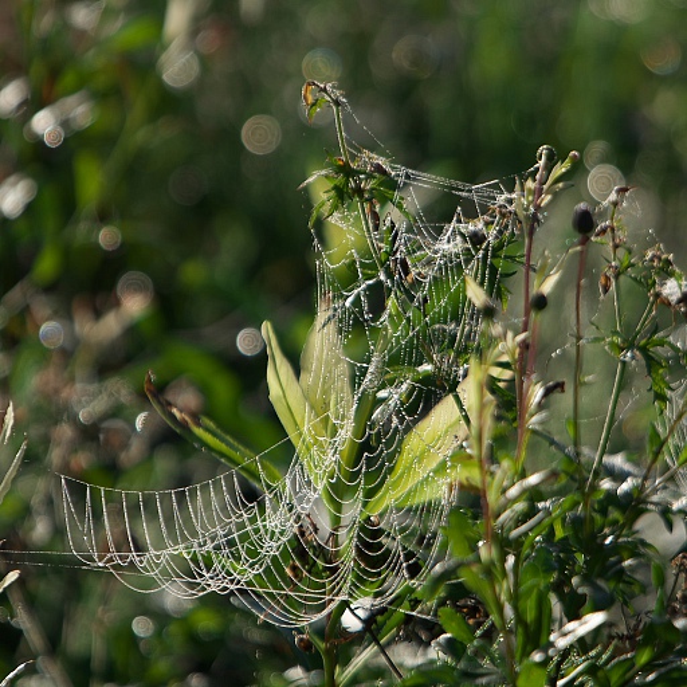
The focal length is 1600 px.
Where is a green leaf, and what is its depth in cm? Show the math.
Pixel: (294, 409)
Endpoints: (263, 324), (322, 482)
Apparent size = sqrt((322 - 263)**2 + (482 - 324)**2) = 169 px
Real size ~ 7.7 cm
Depth = focal length * real size / apparent size = 1600 * 7.7 / 169 = 72.9 cm
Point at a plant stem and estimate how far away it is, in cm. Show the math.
Pixel: (578, 349)
Endpoints: (576, 459), (581, 236)
Apparent size = sqrt((581 - 576)**2 + (459 - 236)**2) = 223 px
Real size ~ 9.0 cm
Depth = focal length * real size / apparent size = 1600 * 9.0 / 223 = 64.6 cm
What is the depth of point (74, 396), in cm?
108.2
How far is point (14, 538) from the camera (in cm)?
93.7
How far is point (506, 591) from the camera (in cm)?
63.0
